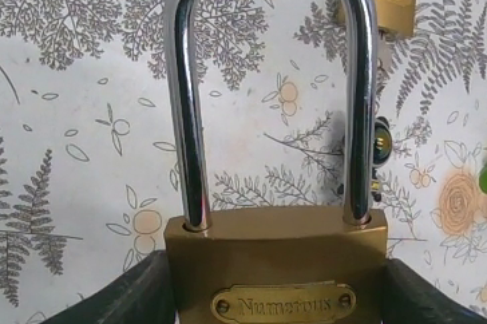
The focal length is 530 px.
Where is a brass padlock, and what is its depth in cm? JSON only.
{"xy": [277, 283], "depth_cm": 13.4}
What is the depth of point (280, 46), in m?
0.255
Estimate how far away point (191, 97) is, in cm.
11.4
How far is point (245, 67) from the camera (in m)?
0.245
